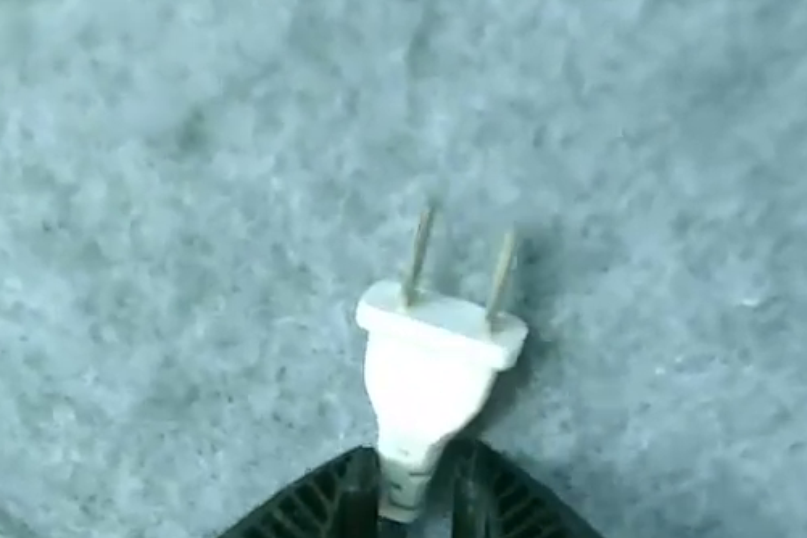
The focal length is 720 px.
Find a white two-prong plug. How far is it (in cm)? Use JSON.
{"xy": [430, 366], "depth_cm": 10.3}
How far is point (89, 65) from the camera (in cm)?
11.2
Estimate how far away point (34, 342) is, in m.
0.13
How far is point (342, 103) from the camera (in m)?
0.10
